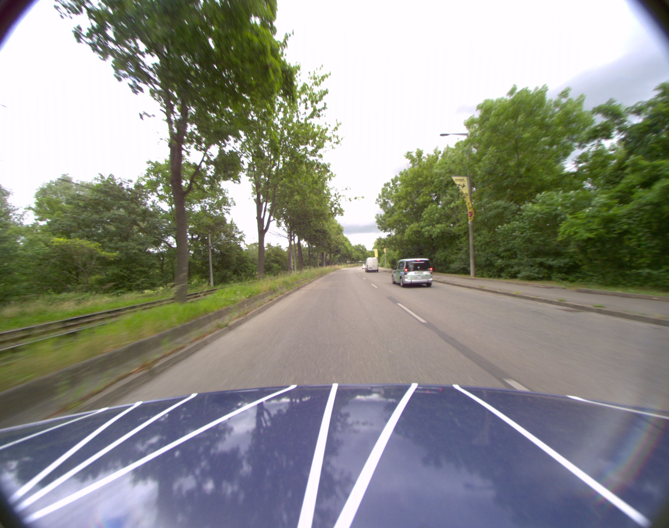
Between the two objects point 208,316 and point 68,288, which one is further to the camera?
point 68,288

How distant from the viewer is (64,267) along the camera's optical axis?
1859cm

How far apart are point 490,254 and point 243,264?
36516mm

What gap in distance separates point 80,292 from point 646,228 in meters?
31.5

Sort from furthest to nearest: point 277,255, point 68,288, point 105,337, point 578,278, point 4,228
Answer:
1. point 277,255
2. point 68,288
3. point 4,228
4. point 578,278
5. point 105,337

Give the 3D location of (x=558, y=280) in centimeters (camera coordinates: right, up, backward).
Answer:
(1108, -69, -1166)

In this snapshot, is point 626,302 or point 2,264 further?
point 2,264

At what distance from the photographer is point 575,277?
1131cm

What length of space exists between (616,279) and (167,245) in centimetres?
3542

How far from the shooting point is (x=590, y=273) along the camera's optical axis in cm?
1085

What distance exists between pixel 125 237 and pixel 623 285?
33839mm

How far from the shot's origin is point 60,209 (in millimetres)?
20106

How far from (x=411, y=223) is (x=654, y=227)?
1977 cm

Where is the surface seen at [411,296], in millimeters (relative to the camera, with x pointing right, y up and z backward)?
(3437, -1376, -10706)

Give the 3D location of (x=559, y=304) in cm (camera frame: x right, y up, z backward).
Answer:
(726, -124, -763)

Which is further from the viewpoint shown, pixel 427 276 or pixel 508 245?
pixel 508 245

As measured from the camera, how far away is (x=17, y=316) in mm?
11578

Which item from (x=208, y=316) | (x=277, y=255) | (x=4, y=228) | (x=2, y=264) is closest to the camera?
(x=208, y=316)

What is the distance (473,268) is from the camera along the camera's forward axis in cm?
1772

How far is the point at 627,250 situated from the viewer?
898cm

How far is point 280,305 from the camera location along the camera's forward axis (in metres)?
9.96

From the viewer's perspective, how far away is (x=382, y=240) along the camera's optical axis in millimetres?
43608

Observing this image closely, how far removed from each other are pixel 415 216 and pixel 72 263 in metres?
37.0
